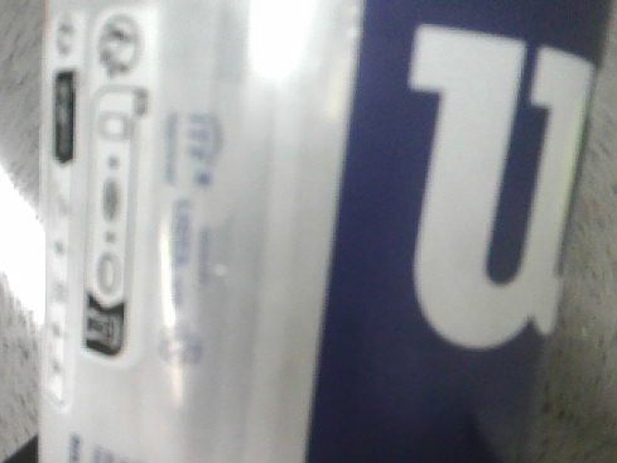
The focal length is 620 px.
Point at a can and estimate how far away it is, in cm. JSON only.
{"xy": [307, 196], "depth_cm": 6.6}
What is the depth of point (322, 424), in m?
0.07
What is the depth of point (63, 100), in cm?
7.5
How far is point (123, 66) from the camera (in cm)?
6.9
